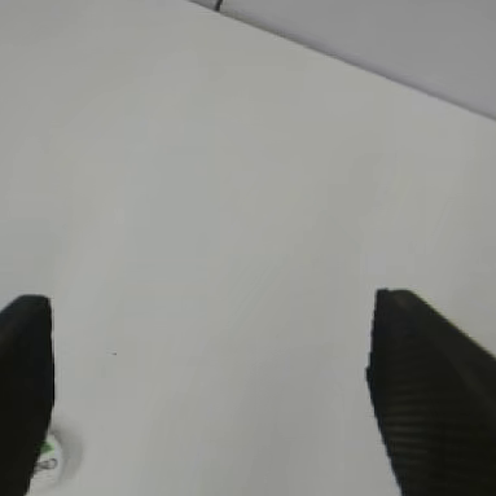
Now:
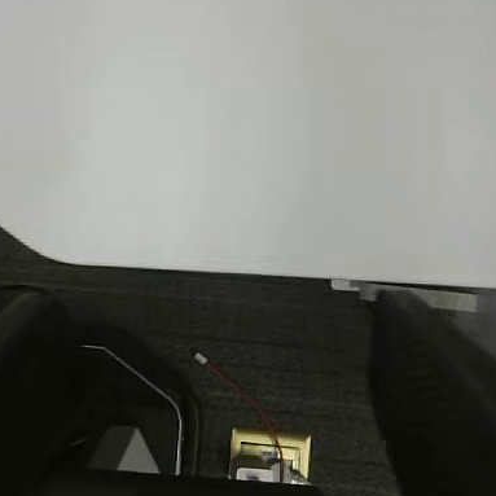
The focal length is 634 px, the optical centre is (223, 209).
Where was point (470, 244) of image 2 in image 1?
out of view
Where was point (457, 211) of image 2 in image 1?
out of view
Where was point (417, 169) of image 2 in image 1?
out of view
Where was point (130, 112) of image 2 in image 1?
out of view
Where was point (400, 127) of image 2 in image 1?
out of view
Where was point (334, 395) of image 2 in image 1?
out of view
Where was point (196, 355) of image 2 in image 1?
out of view
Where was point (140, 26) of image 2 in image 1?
out of view
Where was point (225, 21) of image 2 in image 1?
out of view
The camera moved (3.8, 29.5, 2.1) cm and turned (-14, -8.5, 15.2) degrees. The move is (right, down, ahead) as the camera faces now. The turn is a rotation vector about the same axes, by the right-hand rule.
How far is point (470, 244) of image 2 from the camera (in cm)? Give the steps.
In image 1: out of view, so can't triangulate
Depth ≈ 31.5 cm
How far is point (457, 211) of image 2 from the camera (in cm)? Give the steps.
In image 1: out of view, so can't triangulate
Depth ≈ 31.7 cm
